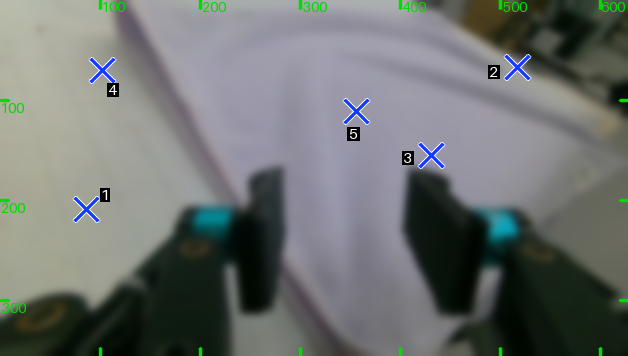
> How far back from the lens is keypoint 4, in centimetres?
19.7
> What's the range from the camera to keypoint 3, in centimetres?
22.2
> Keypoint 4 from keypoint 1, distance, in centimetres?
11.0
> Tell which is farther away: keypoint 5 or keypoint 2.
keypoint 2
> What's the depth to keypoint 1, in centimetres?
13.1
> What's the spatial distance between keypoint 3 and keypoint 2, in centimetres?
30.2
